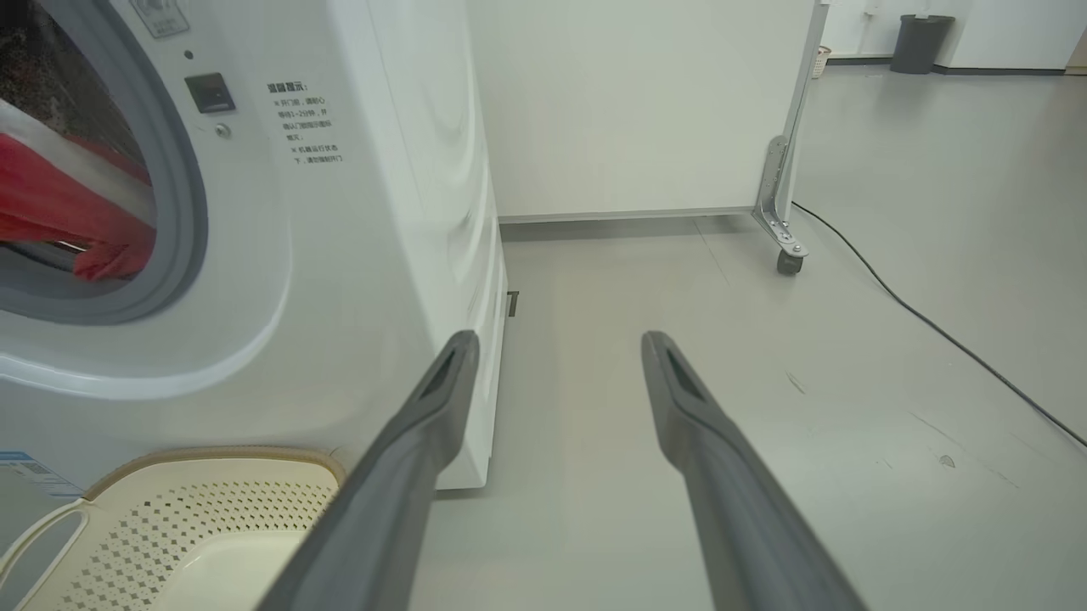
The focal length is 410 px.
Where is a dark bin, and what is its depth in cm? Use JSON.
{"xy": [920, 37], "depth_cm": 244.9}
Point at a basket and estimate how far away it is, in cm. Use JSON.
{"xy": [194, 518], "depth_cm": 46.3}
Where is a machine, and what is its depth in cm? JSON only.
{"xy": [383, 187], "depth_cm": 26.2}
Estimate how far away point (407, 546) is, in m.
0.065
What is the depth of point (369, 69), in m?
0.240
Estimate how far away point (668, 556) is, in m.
0.452
